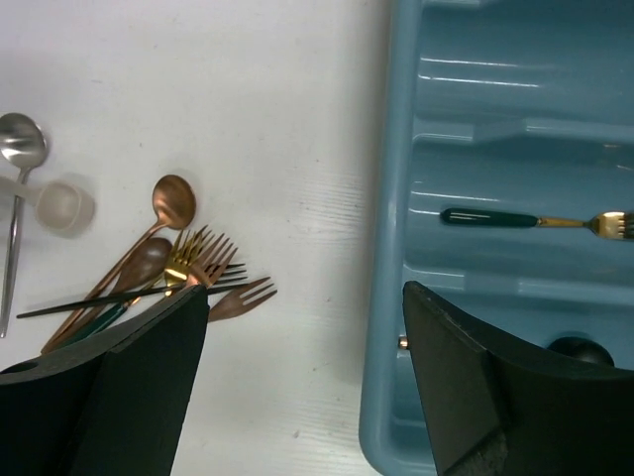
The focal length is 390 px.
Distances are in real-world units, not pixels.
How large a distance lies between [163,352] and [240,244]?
262 millimetres

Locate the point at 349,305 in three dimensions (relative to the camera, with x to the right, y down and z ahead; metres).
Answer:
(0.028, 0.059, 0.357)

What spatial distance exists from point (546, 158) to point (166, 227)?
33.9 cm

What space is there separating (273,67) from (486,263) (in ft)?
0.894

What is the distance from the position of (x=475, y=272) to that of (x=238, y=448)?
257mm

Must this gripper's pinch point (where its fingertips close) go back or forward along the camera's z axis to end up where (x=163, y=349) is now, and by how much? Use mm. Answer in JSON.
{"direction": "back", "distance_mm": 42}

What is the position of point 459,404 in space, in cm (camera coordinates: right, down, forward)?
(3.2, 3.8, 9.0)

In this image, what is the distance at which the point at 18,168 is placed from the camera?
381mm

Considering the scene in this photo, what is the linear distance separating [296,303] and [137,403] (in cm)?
26.9

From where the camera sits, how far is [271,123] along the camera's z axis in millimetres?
375

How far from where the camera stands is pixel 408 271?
0.306 m

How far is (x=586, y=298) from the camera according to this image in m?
0.280

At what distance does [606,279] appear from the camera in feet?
1.116

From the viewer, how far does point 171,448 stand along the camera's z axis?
0.369 ft

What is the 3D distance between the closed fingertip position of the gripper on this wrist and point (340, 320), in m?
0.215

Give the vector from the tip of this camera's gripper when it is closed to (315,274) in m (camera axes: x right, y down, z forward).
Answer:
(0.002, 0.011, 0.212)

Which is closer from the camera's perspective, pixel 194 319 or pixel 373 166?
pixel 194 319

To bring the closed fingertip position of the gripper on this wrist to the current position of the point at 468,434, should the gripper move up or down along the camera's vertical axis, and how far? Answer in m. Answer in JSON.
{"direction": "down", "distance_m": 0.023}

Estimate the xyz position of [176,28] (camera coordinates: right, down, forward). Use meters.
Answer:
(-0.142, -0.213, 0.388)

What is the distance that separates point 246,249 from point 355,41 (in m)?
0.228

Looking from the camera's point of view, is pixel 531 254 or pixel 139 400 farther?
pixel 531 254

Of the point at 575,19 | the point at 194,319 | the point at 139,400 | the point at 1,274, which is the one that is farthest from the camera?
the point at 1,274

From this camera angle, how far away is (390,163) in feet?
0.909

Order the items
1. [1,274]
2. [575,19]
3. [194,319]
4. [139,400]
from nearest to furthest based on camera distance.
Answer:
[139,400] → [194,319] → [575,19] → [1,274]

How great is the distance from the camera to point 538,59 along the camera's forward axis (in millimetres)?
348

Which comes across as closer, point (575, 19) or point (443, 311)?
point (443, 311)

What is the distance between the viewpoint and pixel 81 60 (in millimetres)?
389
